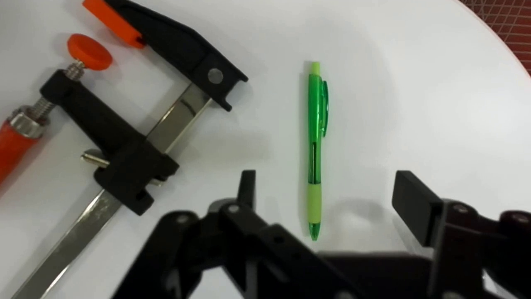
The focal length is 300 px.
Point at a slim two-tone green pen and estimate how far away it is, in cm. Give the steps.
Pixel: (317, 87)
Endpoints: (316, 239), (318, 62)
Size in pixels = √((318 - 316)² + (239 - 62)²) = 177 px
Physical size ≈ 13.4 cm
Distance = focal length · physical size / size in pixels = 300 · 13.4 / 177 = 22.7 cm
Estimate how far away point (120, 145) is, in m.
0.19
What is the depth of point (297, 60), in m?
0.21
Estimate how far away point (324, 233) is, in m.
0.24
